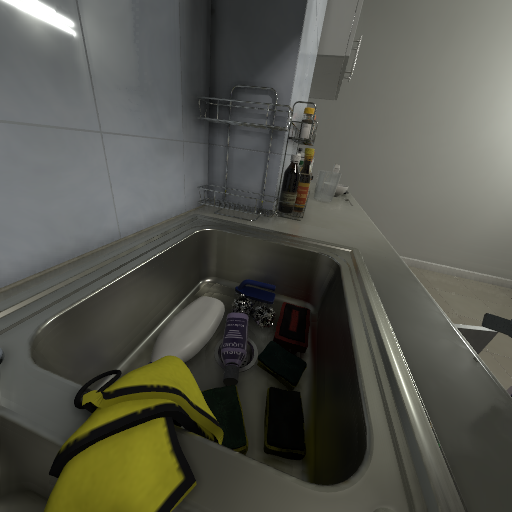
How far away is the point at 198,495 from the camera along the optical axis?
144 mm

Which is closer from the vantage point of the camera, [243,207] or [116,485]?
[116,485]

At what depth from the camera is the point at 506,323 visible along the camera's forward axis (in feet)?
1.146

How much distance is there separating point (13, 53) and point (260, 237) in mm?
478

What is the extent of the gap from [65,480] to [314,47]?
1166mm

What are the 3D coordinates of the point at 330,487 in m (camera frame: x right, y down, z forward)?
(0.056, 0.173, 0.157)

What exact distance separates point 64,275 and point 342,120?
2647 mm

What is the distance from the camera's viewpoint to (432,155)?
2111mm

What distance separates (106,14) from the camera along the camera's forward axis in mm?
321

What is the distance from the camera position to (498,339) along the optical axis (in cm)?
160.0

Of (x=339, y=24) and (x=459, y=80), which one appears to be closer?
(x=339, y=24)

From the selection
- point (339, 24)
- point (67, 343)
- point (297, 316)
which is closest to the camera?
point (67, 343)

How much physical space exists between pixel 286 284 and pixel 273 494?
0.460m

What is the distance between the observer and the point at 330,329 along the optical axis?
40.2cm

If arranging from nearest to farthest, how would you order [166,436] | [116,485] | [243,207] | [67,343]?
[116,485]
[166,436]
[67,343]
[243,207]

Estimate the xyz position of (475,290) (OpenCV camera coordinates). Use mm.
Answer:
(2358, 371, 2253)

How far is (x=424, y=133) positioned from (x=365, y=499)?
111.41 inches

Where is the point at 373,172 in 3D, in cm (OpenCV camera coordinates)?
(129.1, -91.8, 230.5)

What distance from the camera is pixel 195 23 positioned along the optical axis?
0.506 meters

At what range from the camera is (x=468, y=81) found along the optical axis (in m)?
1.838

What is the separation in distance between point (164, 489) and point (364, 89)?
283.3cm

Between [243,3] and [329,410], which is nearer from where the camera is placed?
[329,410]

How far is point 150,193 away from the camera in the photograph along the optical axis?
1.623 feet
